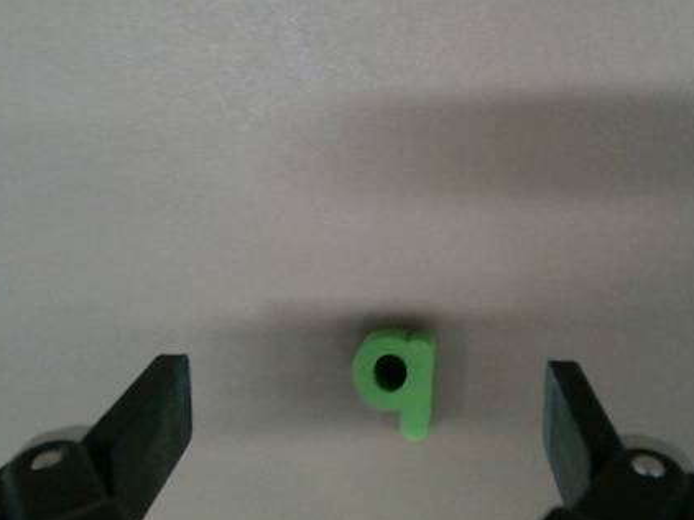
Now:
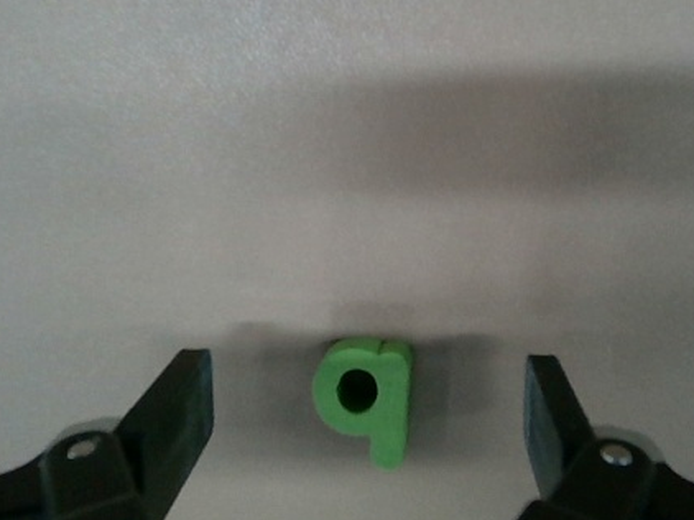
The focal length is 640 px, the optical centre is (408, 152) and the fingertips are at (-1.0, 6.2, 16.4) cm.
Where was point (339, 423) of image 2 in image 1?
[374, 400]
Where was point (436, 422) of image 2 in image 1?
[457, 398]
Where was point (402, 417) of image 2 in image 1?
[428, 394]
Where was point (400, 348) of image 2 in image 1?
[426, 335]
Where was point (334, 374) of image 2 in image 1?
[370, 359]
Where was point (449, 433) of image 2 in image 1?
[468, 407]
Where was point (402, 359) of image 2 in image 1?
[428, 345]
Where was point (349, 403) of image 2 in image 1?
[383, 383]
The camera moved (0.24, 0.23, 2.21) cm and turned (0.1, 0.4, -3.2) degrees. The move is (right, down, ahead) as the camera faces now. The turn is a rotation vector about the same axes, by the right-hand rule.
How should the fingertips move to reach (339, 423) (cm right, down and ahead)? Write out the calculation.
Match in image 1: (374, 400)
Lens distortion: small
Corrected for the turn = (374, 400) rotated by (-0.1, -0.4, 3.2) degrees = (356, 399)
Shift in y = 399 - 423 = -24 px
Pixels from centre = 399 - 152 = 247 px
Depth = (focal length · move down - pixels from centre · move ahead) / shift = (640 · 0.23 - 247 · 2.21) / (-24) = (147.2 - 545.87) / (-24) = -398.67 / (-24) = 16.6 cm
Right of the camera = (x - centre x) · depth / focal length = (339 - 408) · 16.6 / 640 = -1.8 cm
Down from the camera = (y - centre y) · depth / focal length = (423 - 152) · 16.6 / 640 = 7.0 cm
From the fingertips = (right, down, depth) - fingertips = (-1.8, 7.0, 16.6) - (-1.0, 6.2, 16.4) = (-0.8, 0.8, 0.2) cm
Would the fingertips close on that exact spot? yes
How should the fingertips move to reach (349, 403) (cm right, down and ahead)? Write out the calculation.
Match in image 1: (383, 383)
Lens distortion: small
Corrected for the turn = (383, 383) rotated by (-0.1, -0.4, 3.2) degrees = (366, 382)
Shift in y = 382 - 403 = -21 px
Pixels from centre = 382 - 152 = 230 px
Depth = (focal length · move down - pixels from centre · move ahead) / shift = (640 · 0.23 - 230 · 2.21) / (-21) = (147.2 - 508.3) / (-21) = -361.1 / (-21) = 17.2 cm
Right of the camera = (x - centre x) · depth / focal length = (349 - 408) · 17.2 / 640 = -1.6 cm
Down from the camera = (y - centre y) · depth / focal length = (403 - 152) · 17.2 / 640 = 6.7 cm
From the fingertips = (right, down, depth) - fingertips = (-1.6, 6.7, 17.2) - (-1.0, 6.2, 16.4) = (-0.6, 0.5, 0.8) cm
Would the fingertips close on that exact spot? maybe
